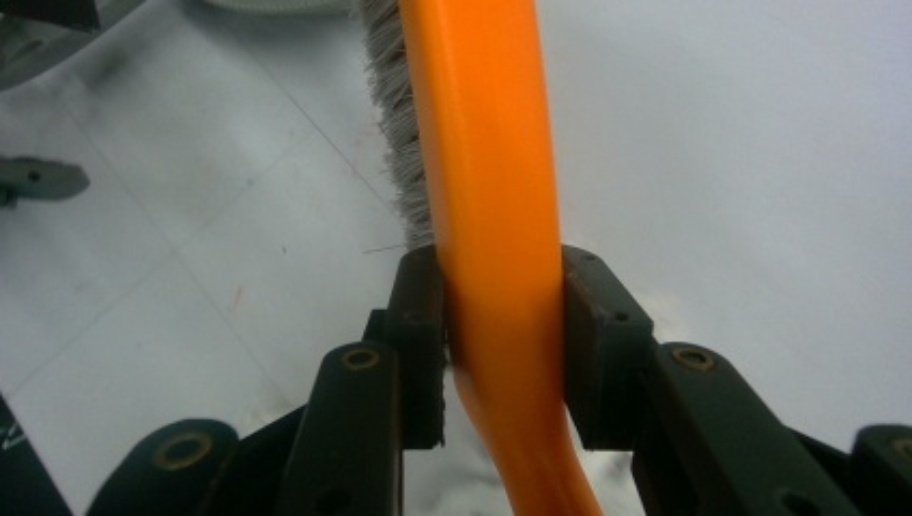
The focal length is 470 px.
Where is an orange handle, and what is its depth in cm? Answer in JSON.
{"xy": [469, 37], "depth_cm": 7.8}
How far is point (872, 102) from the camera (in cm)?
20.0
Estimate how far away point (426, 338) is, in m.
0.074
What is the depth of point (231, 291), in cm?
22.0
